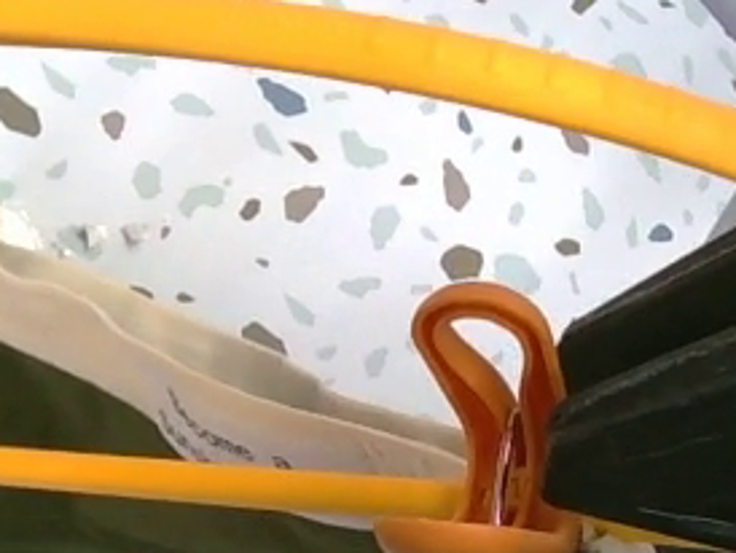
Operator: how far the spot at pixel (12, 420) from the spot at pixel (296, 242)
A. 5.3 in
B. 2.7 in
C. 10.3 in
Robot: A
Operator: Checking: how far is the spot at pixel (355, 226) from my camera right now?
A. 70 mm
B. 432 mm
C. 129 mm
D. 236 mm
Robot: B
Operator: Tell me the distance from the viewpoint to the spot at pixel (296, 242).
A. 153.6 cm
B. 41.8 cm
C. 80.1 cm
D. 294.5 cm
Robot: B
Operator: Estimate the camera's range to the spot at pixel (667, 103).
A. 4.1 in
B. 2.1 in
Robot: A
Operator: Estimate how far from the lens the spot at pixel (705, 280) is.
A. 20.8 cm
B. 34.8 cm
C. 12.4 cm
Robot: C
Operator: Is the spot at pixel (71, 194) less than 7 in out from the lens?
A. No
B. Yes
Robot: A
